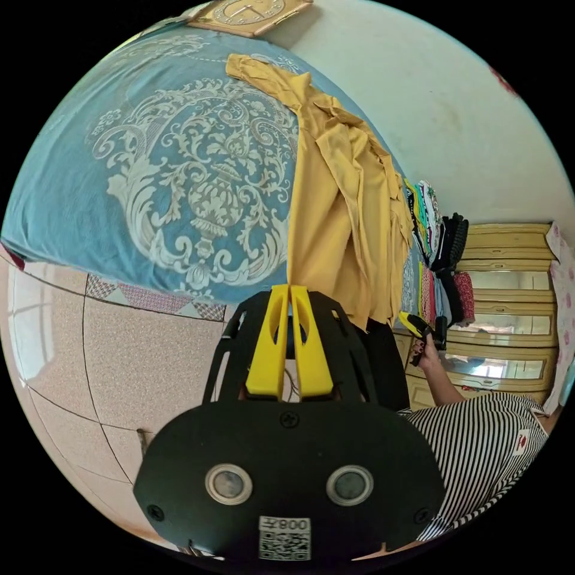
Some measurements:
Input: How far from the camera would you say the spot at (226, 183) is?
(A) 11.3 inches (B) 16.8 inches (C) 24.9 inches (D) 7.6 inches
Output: D
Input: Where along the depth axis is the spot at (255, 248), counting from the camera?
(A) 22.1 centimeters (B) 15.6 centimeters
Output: A
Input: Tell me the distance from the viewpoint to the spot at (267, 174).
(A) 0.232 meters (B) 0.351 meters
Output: A
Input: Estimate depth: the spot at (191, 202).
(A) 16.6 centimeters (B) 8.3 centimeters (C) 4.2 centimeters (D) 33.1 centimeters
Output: A
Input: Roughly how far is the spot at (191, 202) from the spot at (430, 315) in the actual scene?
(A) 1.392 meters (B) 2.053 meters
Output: A
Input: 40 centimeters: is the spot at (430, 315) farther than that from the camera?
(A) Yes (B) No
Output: A
